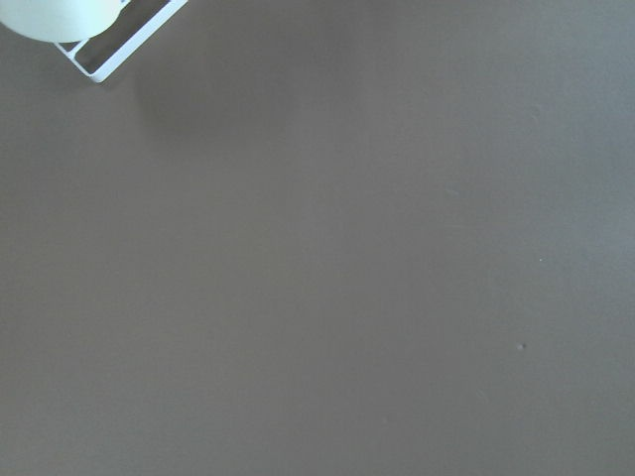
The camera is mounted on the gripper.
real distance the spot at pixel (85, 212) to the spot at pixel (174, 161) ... 3.1 inches
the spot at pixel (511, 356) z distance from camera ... 14.4 inches
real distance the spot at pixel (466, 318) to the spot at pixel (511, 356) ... 1.8 inches
